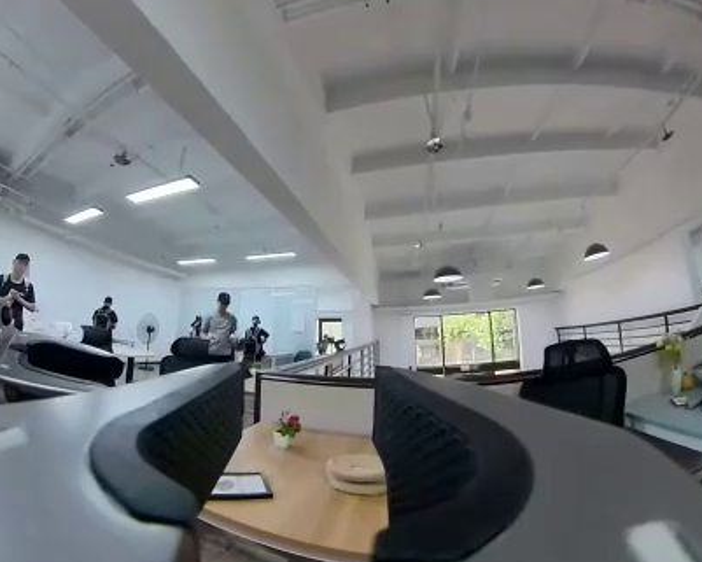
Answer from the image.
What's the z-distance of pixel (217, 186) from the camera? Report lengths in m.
4.07
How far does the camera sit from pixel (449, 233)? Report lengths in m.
6.13
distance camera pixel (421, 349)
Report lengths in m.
6.06
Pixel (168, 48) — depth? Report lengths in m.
0.58
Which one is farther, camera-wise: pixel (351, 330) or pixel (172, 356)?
pixel (351, 330)
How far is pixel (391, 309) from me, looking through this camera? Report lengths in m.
6.38
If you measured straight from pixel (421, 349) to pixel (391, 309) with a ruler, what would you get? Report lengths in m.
1.14
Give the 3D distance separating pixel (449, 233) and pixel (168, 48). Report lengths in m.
6.29
